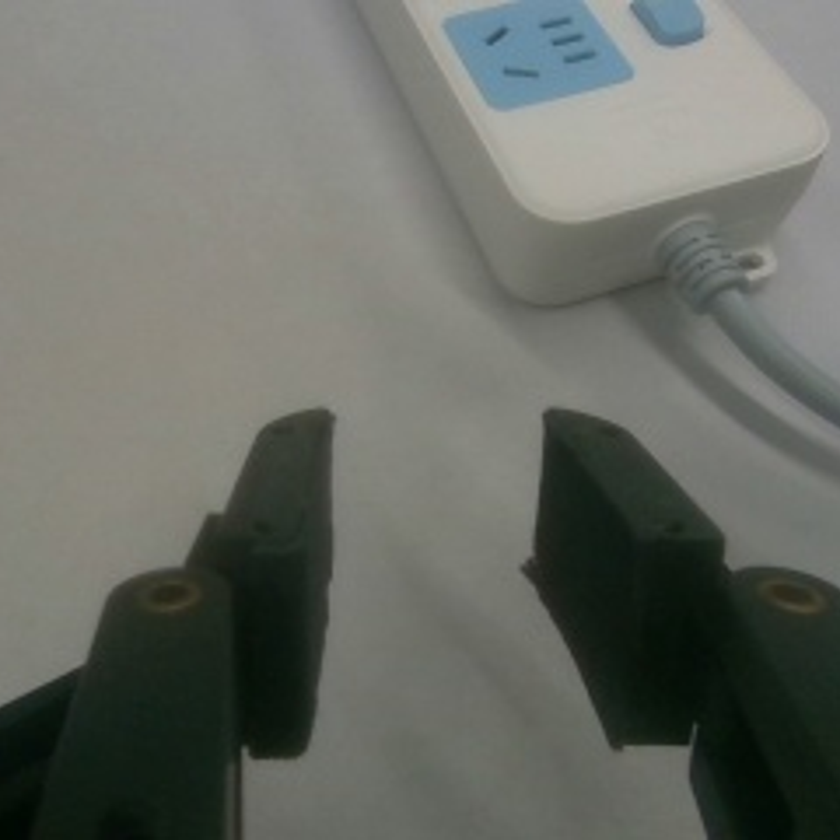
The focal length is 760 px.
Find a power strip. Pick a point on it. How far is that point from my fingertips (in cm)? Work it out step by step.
Where the fingertips would meet: at (430, 464), depth: about 11.2 cm
Power strip: at (614, 117), depth: about 16.0 cm
Ahead = object depth - fingertip depth = 16.0 - 11.2 = 4.8 cm
Right of the fingertips: about 4.3 cm
Down from the fingertips: about -7.0 cm
Distance = sqrt(ahead^2 + right^2 + down^2) = sqrt(4.8^2 + 4.3^2 + (-7.0)^2) = 9.5 cm
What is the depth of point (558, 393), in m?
0.163
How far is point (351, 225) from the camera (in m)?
0.187
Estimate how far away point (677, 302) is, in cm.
17.2
